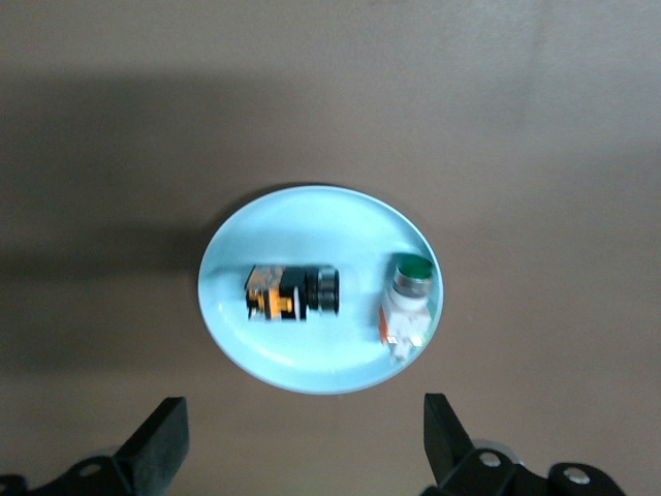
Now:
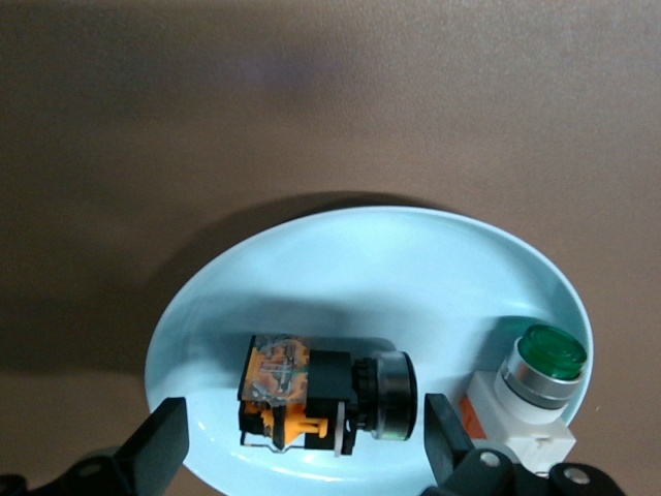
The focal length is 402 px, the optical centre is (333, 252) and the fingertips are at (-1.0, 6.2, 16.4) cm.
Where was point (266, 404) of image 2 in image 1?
[259, 291]
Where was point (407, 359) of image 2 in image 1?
[336, 271]
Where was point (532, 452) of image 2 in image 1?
[406, 324]
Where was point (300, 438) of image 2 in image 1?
[278, 315]
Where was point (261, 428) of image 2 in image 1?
[258, 308]
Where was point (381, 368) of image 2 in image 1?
[320, 276]
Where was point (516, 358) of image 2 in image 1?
[397, 272]
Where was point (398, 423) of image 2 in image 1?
[328, 303]
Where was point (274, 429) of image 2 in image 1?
[264, 308]
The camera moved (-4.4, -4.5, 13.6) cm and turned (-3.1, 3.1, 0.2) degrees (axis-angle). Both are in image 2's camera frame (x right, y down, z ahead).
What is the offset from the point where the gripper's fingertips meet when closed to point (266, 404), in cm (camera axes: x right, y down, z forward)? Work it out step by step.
Match in image 1: (259, 291)
Lens distortion: small
Without the rotation = (259, 291) rotated by (3.1, -3.1, -0.2) degrees = (237, 270)
Parallax in y = 270 - 404 = -134 px
Pixels from centre = 270 - 252 = 18 px
Depth = (focal length * move down - pixels from centre * move ahead) / parallax = (402 * (-4.5) - 18 * 13.6) / (-134) = (-1809 - 244.8) / (-134) = -2053.8 / (-134) = 15.3 cm
Right of the camera = (x - centre x) * depth / focal length = (266 - 333) * 15.3 / 402 = -2.6 cm
Down from the camera = (y - centre y) * depth / focal length = (404 - 252) * 15.3 / 402 = 5.8 cm
Offset = (right, down, depth) - fingertips = (-2.6, 5.8, 15.3) - (-1.0, 6.2, 16.4) = (-1.6, -0.4, -1.1) cm
Between the fingers? yes
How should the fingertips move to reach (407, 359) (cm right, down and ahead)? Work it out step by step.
Match in image 1: (336, 271)
Lens distortion: small
Without the rotation = (336, 271) rotated by (3.1, -3.1, -0.2) degrees = (314, 249)
Parallax in y = 249 - 359 = -110 px
Pixels from centre = 249 - 252 = -3 px
Depth = (focal length * move down - pixels from centre * move ahead) / parallax = (402 * (-4.5) - (-3) * 13.6) / (-110) = (-1809 - (-40.8)) / (-110) = -1768.2 / (-110) = 16.1 cm
Right of the camera = (x - centre x) * depth / focal length = (407 - 333) * 16.1 / 402 = 3.0 cm
Down from the camera = (y - centre y) * depth / focal length = (359 - 252) * 16.1 / 402 = 4.3 cm
Offset = (right, down, depth) - fingertips = (3.0, 4.3, 16.1) - (-1.0, 6.2, 16.4) = (4.0, -1.9, -0.3) cm
Between the fingers? no
